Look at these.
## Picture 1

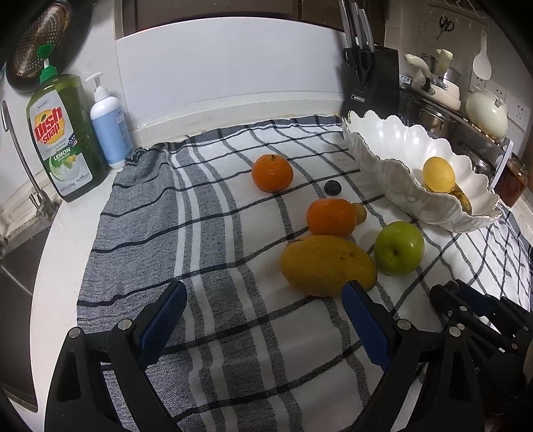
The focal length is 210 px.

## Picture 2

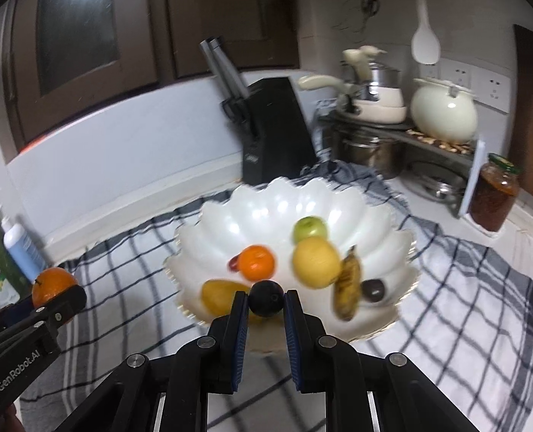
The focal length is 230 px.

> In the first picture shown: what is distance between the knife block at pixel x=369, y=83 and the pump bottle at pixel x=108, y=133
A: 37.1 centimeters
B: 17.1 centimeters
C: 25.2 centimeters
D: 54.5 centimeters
D
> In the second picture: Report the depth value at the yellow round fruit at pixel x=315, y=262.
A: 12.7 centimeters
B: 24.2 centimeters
B
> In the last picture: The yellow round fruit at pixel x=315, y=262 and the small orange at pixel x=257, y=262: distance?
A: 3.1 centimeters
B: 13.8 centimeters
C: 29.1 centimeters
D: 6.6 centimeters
D
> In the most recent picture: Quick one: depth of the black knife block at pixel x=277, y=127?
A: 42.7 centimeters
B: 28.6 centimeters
A
